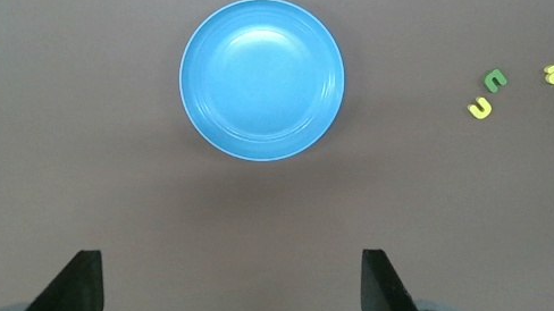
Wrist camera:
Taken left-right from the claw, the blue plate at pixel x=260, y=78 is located 0.9 cm right.
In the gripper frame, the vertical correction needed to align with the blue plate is 4.7 cm up.
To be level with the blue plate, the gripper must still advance 38.6 cm.
